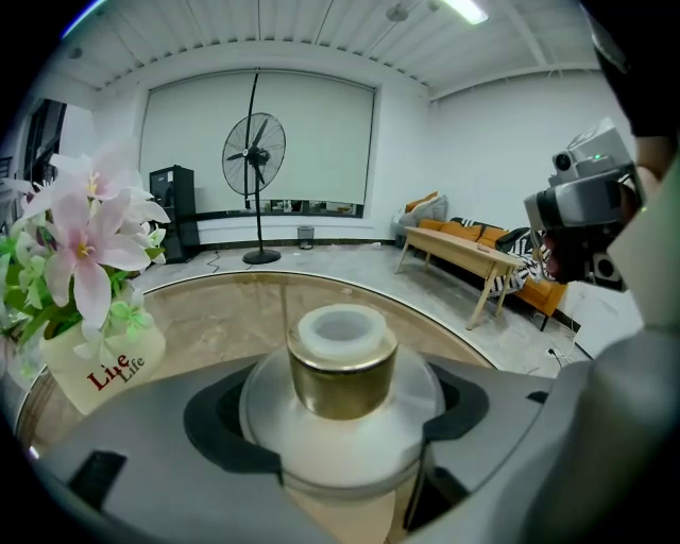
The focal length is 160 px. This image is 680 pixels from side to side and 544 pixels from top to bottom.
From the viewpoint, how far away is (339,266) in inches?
64.69

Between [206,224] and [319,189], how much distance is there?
1616 mm

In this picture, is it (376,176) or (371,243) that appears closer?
(376,176)

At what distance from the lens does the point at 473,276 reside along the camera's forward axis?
1579 millimetres

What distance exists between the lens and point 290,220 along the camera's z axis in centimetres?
212.6

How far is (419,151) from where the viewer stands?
213.5 centimetres

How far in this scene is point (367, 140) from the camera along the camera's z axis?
6.668ft

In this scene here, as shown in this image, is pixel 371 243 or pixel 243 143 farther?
pixel 371 243

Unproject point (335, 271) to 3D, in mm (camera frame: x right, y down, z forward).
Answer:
(-63, -15, 1511)

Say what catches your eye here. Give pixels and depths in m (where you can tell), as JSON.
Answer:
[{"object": "white cap", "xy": [342, 332]}, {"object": "standing fan", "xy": [252, 155], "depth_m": 1.162}]

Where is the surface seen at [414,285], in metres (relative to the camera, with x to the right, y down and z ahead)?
(0.650, 0.109, 1.356)

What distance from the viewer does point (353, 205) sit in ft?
8.591

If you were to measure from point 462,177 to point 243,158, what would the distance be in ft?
9.062

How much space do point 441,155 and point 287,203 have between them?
8.521 feet

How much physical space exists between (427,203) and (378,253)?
93.1cm

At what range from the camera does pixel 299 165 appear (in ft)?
6.297

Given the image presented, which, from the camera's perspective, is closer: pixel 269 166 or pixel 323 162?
pixel 269 166

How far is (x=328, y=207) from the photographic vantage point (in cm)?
254.8
